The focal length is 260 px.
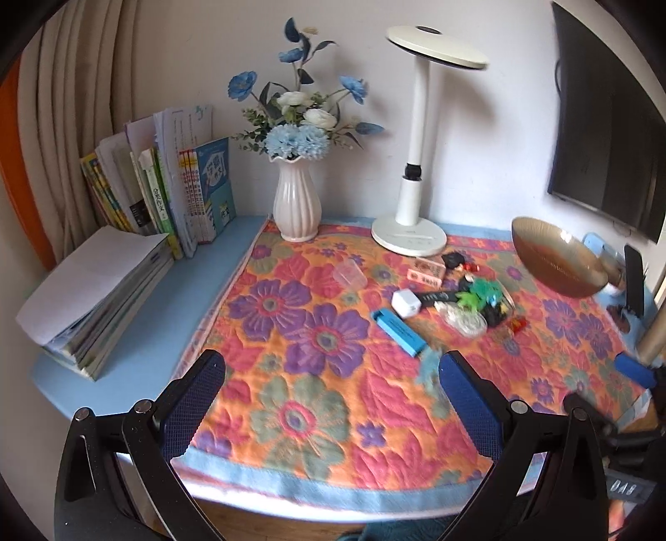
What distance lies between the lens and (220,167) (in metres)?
0.498

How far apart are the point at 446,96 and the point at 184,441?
64.0 cm

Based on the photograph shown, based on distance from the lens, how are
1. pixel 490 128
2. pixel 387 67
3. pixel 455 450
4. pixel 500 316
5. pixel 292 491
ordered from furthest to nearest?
pixel 490 128 > pixel 387 67 > pixel 500 316 > pixel 455 450 > pixel 292 491

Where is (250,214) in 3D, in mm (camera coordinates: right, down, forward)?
(-201, -163, 619)

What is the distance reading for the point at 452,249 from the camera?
0.466 meters

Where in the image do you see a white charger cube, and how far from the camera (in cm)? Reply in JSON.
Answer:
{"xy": [406, 304], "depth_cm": 31.2}

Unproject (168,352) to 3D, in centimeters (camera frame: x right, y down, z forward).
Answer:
(-21.1, 9.8, 27.7)

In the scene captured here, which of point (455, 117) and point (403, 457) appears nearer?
point (403, 457)

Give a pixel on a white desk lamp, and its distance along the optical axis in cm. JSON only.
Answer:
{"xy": [410, 237], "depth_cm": 47.1}

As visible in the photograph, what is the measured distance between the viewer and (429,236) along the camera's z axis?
1.561 ft

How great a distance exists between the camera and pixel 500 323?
30.2cm

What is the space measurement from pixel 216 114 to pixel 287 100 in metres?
0.239

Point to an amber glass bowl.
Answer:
(558, 260)

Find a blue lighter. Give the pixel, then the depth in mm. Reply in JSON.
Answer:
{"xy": [398, 332], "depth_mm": 292}

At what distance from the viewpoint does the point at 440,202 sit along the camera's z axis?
561 millimetres

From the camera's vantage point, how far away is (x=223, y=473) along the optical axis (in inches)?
6.34

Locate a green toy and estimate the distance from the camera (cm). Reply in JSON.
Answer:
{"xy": [479, 294], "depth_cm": 30.7}

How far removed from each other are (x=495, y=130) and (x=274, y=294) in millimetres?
596

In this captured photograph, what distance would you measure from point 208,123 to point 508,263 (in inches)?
28.17

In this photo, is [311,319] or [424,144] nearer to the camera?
[311,319]

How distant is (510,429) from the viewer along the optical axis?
5.2cm

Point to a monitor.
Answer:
[608,125]

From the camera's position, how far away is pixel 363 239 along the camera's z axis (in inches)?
19.05
